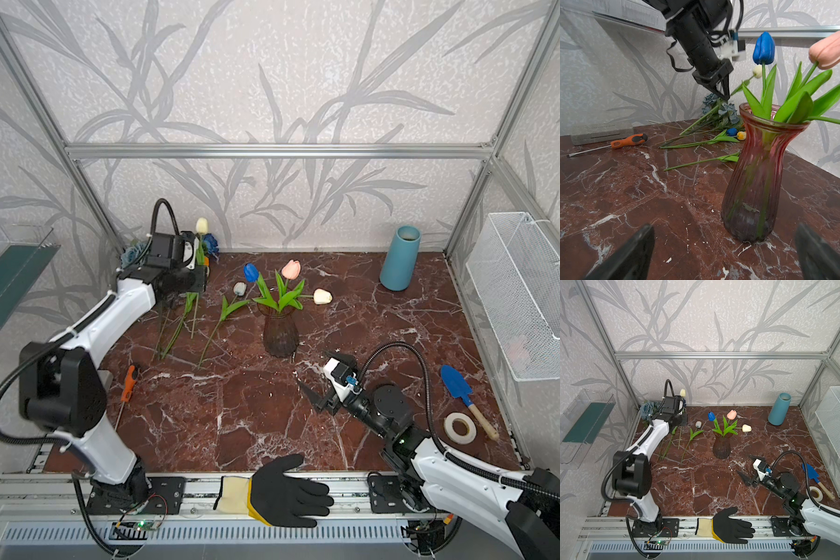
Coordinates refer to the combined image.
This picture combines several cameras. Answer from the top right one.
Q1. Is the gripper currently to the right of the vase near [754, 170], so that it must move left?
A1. Nope

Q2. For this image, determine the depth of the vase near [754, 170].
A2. 0.23 metres

